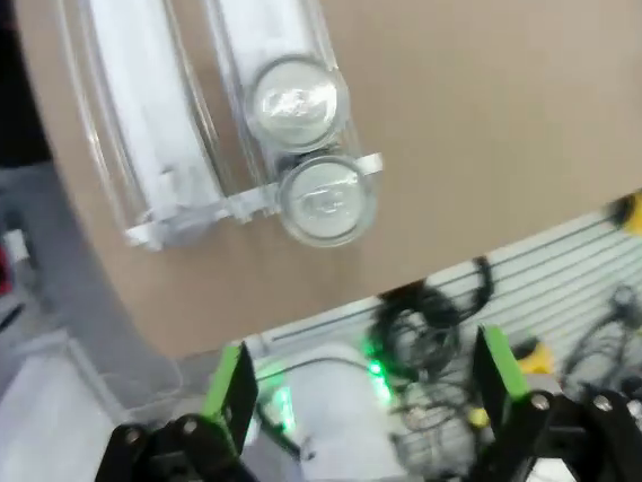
1. Determine the physical width of the can at pixel <297, 103>.
The can at pixel <297, 103> measures 5.3 cm across.
2. What is the distance between the camera and the can at pixel <297, 103>?
In camera coordinates, the can at pixel <297, 103> has a depth of 20.6 cm.
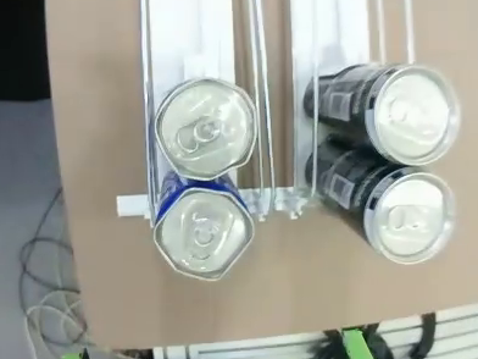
3. Determine the physical width of the blue-and-white can at pixel <203, 230>.
The blue-and-white can at pixel <203, 230> measures 5.2 cm across.
4. What is the distance between the camera and the blue-and-white can at pixel <203, 230>?
In camera coordinates, the blue-and-white can at pixel <203, 230> has a depth of 22.9 cm.
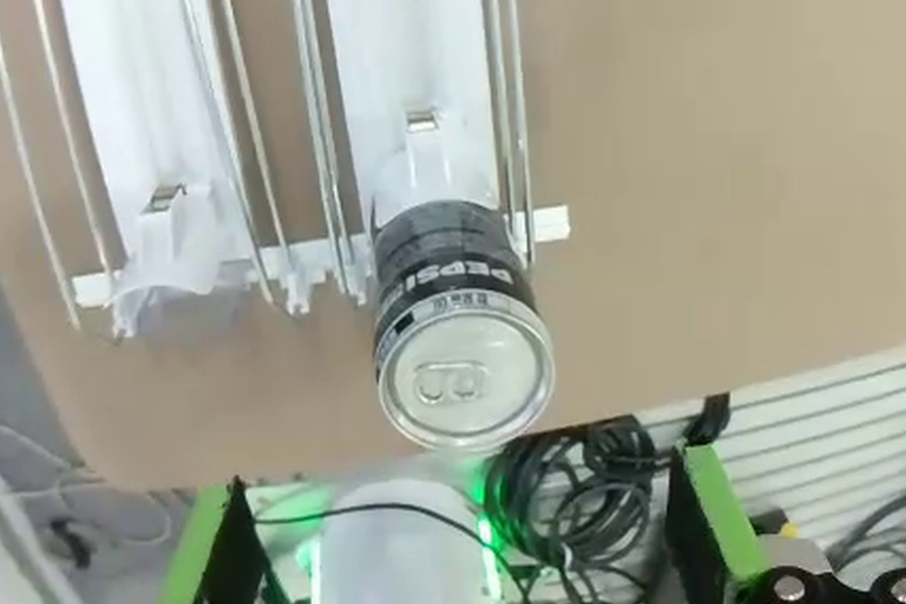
5. What is the distance between the camera and the can at pixel <460, 333>?
In camera coordinates, the can at pixel <460, 333> has a depth of 22.4 cm.
